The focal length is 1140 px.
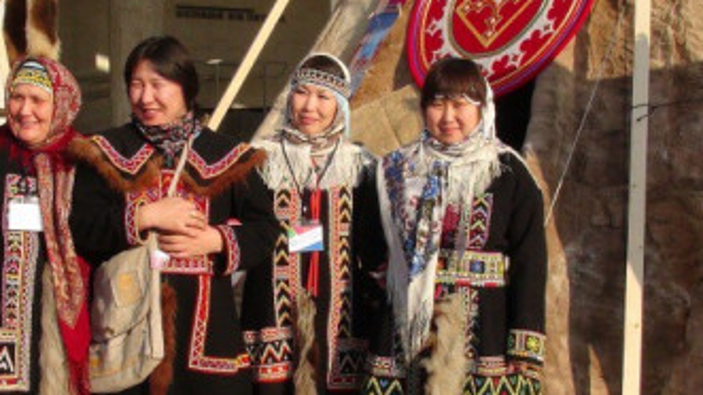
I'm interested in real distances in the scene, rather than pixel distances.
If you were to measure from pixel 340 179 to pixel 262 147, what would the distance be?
0.96 feet

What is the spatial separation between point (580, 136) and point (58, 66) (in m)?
2.01

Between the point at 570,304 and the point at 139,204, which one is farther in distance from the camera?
the point at 570,304

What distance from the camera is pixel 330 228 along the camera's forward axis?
3.93 metres

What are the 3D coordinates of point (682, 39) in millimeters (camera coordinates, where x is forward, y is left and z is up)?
(4371, -1227, 586)

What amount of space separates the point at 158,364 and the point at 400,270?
2.82ft

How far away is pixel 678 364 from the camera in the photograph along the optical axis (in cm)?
413

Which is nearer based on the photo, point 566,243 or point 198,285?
point 198,285

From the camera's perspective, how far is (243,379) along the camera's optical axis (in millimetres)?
3721

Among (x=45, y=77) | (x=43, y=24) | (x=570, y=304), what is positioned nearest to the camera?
(x=45, y=77)

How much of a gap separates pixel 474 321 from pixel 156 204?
43.5 inches

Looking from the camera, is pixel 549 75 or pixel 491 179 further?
pixel 549 75

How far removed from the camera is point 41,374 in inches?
137

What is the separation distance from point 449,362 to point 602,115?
129cm

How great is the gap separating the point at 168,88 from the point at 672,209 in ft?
6.31

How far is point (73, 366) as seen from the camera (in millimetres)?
3531

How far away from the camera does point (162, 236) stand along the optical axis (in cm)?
345

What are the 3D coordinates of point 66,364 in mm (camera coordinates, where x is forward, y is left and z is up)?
(3504, 890, -521)

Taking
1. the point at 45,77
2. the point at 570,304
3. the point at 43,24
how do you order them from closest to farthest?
the point at 45,77 → the point at 570,304 → the point at 43,24

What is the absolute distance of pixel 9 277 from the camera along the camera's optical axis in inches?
136

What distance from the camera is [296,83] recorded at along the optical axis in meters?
3.95

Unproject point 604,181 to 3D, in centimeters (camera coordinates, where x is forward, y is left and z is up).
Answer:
(433, -94, 6)

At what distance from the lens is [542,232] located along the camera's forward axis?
3731 mm
